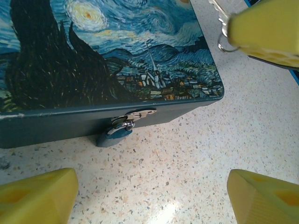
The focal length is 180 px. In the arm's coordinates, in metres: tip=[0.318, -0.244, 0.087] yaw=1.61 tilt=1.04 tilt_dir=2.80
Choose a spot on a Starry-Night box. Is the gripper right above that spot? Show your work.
Starry-Night box: at (116, 60)
Where the gripper would land: (104, 186)
Error right in the image ≈ -0.027 m (as if seen from straight overhead; perspective puts the point's pixel right of the landing spot)
Error up in the image ≈ 0.064 m
Image right, in the arm's axes = (cos(yaw), sin(yaw)) = (cos(1.61), sin(1.61)) = (-0.039, 0.999)
Image up, in the arm's axes = (-sin(yaw), cos(yaw)) = (-0.999, -0.039)
Move = error right × image right + error up × image up = -0.027 × (-0.039, 0.999) + 0.064 × (-0.999, -0.039) = (-0.063, -0.029) m
New position = tip + move = (0.318, -0.244) + (-0.063, -0.029) = (0.255, -0.273) m
Distance to move = √((-0.063)² + (-0.029)²) = 0.069 m
Lined up (within 0.02 m)? 0.069 ≥ 0.02, so no
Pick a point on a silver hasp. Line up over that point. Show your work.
Silver hasp: at (136, 115)
Where the gripper would land: (104, 186)
Error right in the image ≈ -0.003 m
Error up in the image ≈ 0.040 m
Image right, in the arm's axes = (cos(yaw), sin(yaw)) = (cos(1.61), sin(1.61)) = (-0.039, 0.999)
Image up, in the arm's axes = (-sin(yaw), cos(yaw)) = (-0.999, -0.039)
Move = error right × image right + error up × image up = -0.003 × (-0.039, 0.999) + 0.040 × (-0.999, -0.039) = (-0.040, -0.005) m
New position = tip + move = (0.318, -0.244) + (-0.040, -0.005) = (0.278, -0.249) m
Distance to move = √((-0.040)² + (-0.005)²) = 0.040 m
Lined up already (within 0.02 m)? 0.040 ≥ 0.02, so no
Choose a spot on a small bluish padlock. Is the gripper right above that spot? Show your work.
Small bluish padlock: at (116, 134)
Where the gripper would land: (104, 186)
Error right in the image ≈ -0.005 m (as if seen from straight overhead; perspective puts the point's pixel right of the landing spot)
Error up in the image ≈ 0.036 m
Image right, in the arm's axes = (cos(yaw), sin(yaw)) = (cos(1.61), sin(1.61)) = (-0.039, 0.999)
Image up, in the arm's axes = (-sin(yaw), cos(yaw)) = (-0.999, -0.039)
Move = error right × image right + error up × image up = -0.005 × (-0.039, 0.999) + 0.036 × (-0.999, -0.039) = (-0.036, -0.006) m
New position = tip + move = (0.318, -0.244) + (-0.036, -0.006) = (0.282, -0.250) m
Distance to move = √((-0.036)² + (-0.006)²) = 0.036 m
Lined up (within 0.02 m)? 0.036 ≥ 0.02, so no
